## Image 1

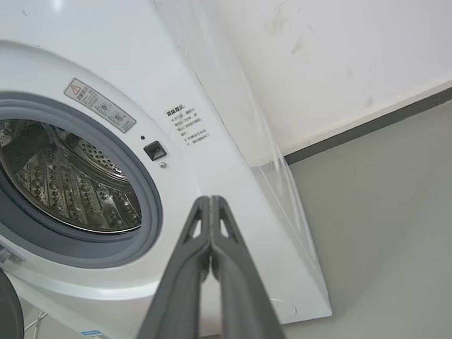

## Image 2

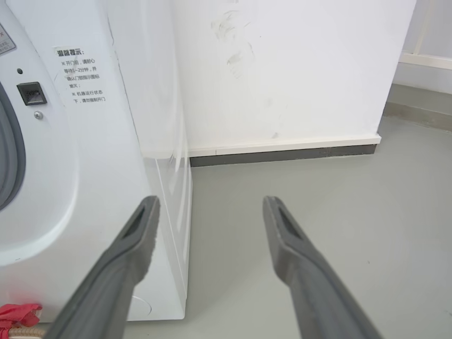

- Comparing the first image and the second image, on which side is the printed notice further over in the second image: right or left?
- Left.
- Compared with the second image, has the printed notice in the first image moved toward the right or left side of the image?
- Right.
